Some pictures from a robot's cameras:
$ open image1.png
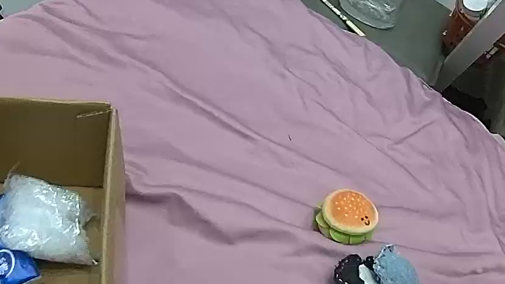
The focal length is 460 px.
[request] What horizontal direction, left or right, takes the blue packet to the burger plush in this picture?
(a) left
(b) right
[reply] b
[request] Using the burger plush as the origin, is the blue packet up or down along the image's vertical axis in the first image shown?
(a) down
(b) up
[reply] a
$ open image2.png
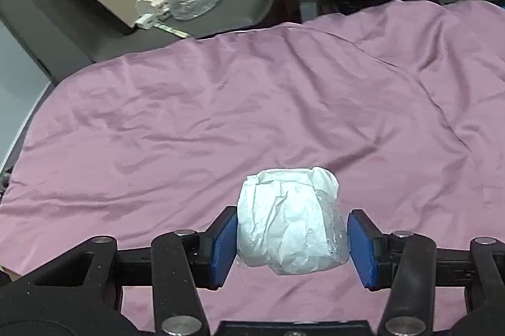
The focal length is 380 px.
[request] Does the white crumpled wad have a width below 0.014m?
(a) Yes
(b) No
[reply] b
